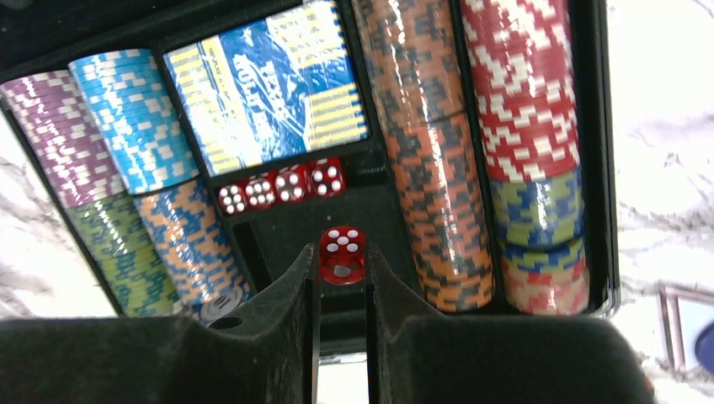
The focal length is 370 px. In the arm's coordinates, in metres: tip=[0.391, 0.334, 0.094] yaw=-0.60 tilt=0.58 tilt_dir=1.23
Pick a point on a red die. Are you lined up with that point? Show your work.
Red die: pixel (343, 239)
Going straight down, the gripper lands at: (346, 250)
Gap right in the picture ~ 0.000 m
Gap up in the picture ~ 0.007 m
Picture right, in the arm's axes = (cos(yaw), sin(yaw)) = (cos(-0.60), sin(-0.60)) = (0.825, -0.565)
Picture up, in the arm's axes = (-sin(yaw), cos(yaw)) = (0.565, 0.825)
Move = gap right * picture right + gap up * picture up = 0.000 * (0.825, -0.565) + 0.007 * (0.565, 0.825) = (0.004, 0.006) m
Target = tip + move = (0.391, 0.334) + (0.004, 0.006) = (0.395, 0.340) m
Distance to move = sqrt(0.004**2 + 0.006**2) = 0.007 m
Lined up (within 0.02 m)? 0.007 < 0.02, so yes
